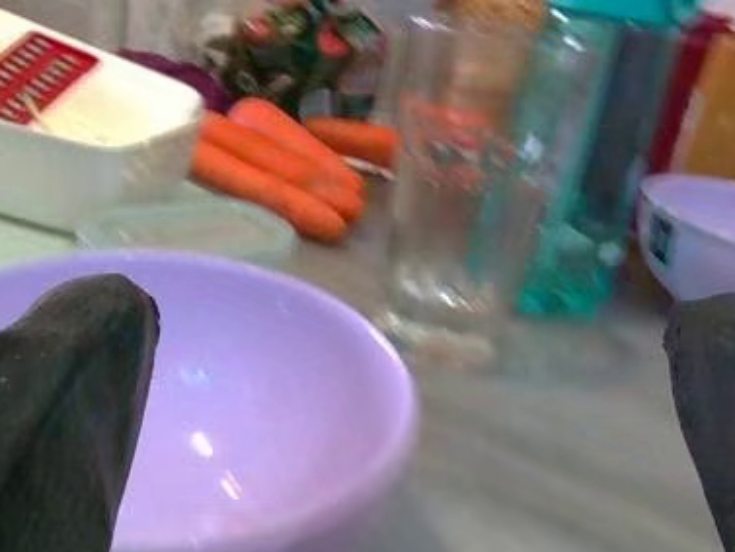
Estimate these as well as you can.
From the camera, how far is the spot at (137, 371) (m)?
0.09
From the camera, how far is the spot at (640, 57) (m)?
0.39
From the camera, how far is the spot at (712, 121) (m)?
0.53
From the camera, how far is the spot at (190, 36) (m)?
0.92
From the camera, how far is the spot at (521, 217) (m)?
0.35
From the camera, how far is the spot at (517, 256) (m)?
0.36
